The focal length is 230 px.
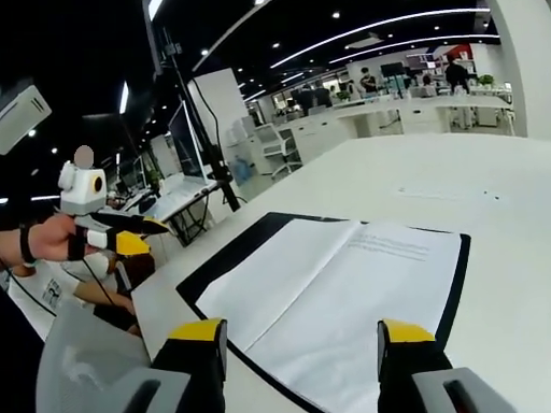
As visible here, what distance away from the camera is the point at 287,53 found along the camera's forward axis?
4.841 meters

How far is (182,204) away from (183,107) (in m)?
0.264

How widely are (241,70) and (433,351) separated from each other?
6.145 m

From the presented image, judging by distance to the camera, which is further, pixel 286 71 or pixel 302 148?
pixel 286 71

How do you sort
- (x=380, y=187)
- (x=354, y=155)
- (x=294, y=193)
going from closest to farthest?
(x=380, y=187)
(x=294, y=193)
(x=354, y=155)

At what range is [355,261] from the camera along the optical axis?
31.2 centimetres

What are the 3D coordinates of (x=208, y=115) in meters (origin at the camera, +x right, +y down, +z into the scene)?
(-1.376, -1.842, 4.211)

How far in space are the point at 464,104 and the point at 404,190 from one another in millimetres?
1980

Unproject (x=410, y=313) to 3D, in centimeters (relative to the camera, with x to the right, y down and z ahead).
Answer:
(14.7, 11.7, 19.8)

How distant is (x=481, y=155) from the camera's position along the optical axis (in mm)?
462

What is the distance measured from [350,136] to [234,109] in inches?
114.59

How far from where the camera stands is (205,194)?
0.601 m

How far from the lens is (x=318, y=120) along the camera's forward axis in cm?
270.8

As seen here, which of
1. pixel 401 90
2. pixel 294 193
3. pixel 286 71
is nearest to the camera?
pixel 294 193

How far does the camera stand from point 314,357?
20.0 centimetres

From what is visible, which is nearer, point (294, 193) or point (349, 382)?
point (349, 382)

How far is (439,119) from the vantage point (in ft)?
5.712

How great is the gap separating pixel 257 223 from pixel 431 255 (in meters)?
0.425

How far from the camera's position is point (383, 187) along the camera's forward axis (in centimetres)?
50.9

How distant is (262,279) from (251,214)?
31.3 centimetres

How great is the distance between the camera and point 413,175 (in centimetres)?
50.6

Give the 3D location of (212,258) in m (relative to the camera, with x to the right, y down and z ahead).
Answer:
(-0.149, 0.119, 0.509)

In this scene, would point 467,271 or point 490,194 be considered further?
point 490,194
